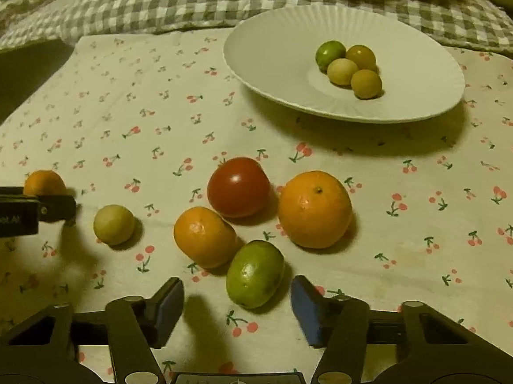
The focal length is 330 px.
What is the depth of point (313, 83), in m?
0.274
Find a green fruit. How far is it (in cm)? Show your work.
Position in the image: (254, 275)
Endpoints: (237, 304), (272, 244)
Size in the image = sqrt((272 - 237)^2 + (304 - 244)^2) = 69 px
True size ≈ 3.4 cm
Distance from the camera = focal length * true size / size in the image = 330 * 3.4 / 69 = 16.3 cm
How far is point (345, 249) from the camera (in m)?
0.178
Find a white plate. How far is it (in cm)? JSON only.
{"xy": [271, 48], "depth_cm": 28.6}
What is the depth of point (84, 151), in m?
0.272
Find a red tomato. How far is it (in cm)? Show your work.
Position in the image: (239, 187)
Endpoints: (223, 163), (252, 214)
Size in the image = sqrt((252 - 223)^2 + (214 - 163)^2) = 59 px
True size ≈ 3.5 cm
Distance from the camera = focal length * true size / size in the image = 330 * 3.5 / 59 = 19.6 cm
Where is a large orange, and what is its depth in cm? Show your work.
Position in the image: (316, 213)
Endpoints: (315, 171), (315, 248)
Size in the image = 248 - 171 = 77 px
True size ≈ 4.2 cm
Distance from the camera = focal length * true size / size in the image = 330 * 4.2 / 77 = 18.0 cm
